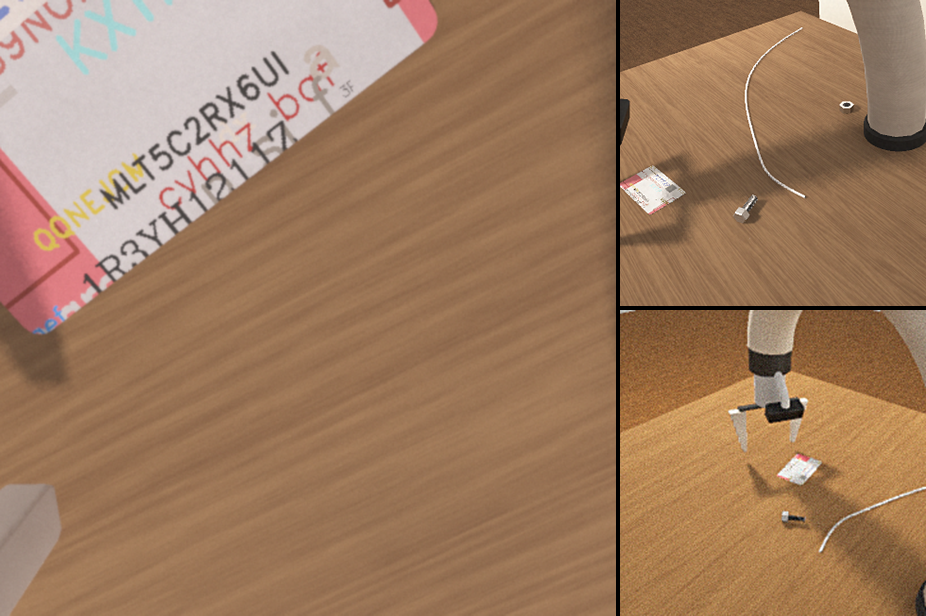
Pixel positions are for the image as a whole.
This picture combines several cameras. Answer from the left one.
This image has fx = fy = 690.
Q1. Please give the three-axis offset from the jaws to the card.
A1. The end effector reaches the card with its fingertips after moving 1.4 inches to the left, 2.2 inches up and 0.8 inches forward.

